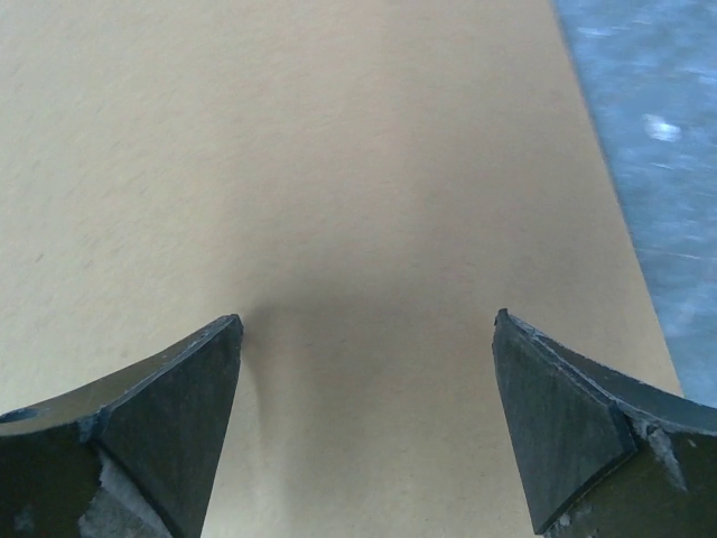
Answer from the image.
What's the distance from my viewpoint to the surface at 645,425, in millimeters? 66 mm.
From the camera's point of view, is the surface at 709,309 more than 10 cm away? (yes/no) Yes.
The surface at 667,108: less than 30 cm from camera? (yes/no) Yes.
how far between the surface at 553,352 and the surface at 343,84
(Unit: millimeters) 137 mm.
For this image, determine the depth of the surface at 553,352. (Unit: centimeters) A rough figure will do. 11 cm.
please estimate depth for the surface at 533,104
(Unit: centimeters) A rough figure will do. 18 cm.
